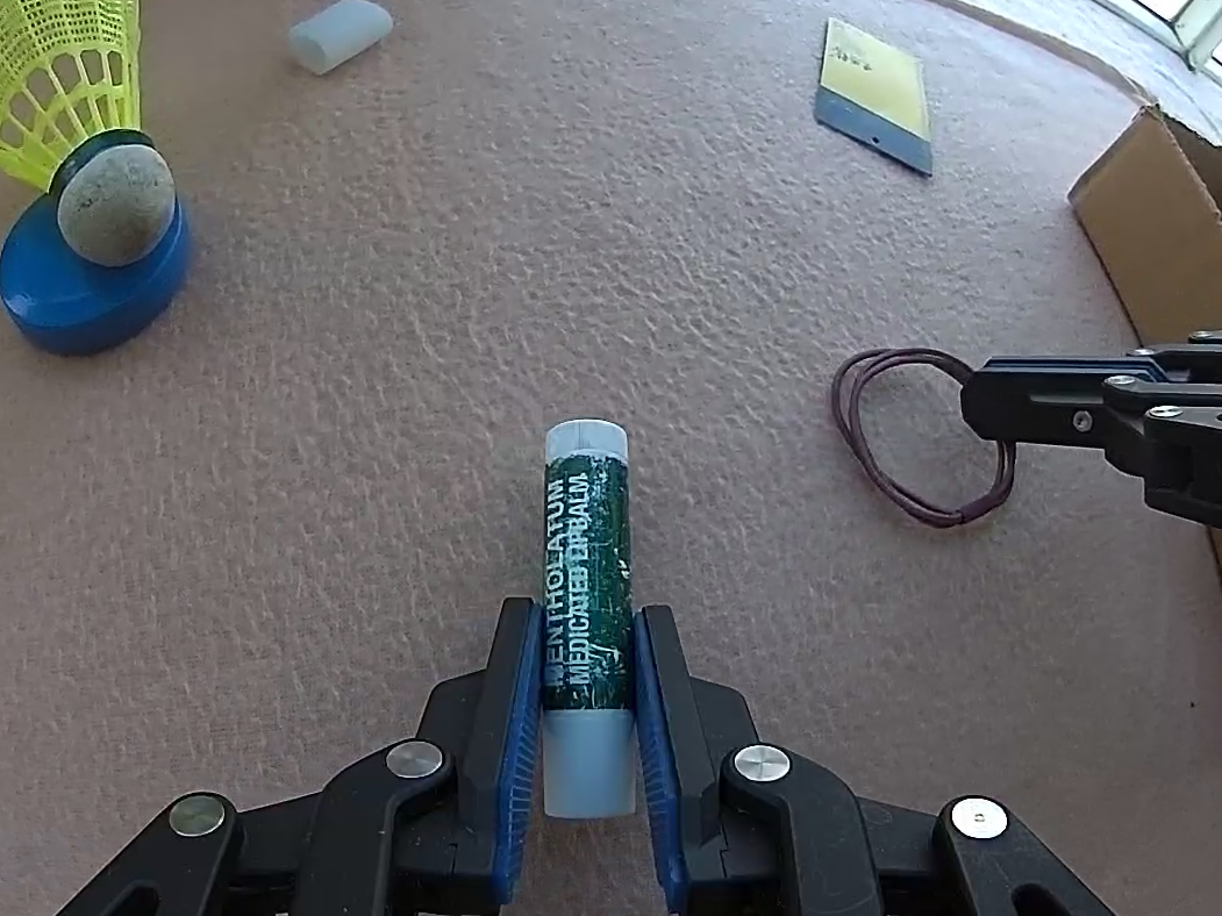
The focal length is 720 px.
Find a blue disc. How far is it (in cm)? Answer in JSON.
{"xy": [69, 305], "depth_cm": 12.3}
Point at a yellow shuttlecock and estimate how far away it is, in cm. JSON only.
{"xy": [36, 73], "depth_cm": 10.7}
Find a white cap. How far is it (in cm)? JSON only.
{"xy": [585, 745], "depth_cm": 10.8}
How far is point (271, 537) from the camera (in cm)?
12.8
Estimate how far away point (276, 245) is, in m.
0.16
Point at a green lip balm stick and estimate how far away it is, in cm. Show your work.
Position in the image: (585, 456)
Opposite edges: (546, 620), (631, 618)
Span in the image = √((631 - 546)² + (620 - 618)²) = 85 px
Actual span ≈ 1.4 cm
Depth = focal length · actual span / span in the image = 720 · 1.4 / 85 = 11.9 cm
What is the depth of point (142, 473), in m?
0.13
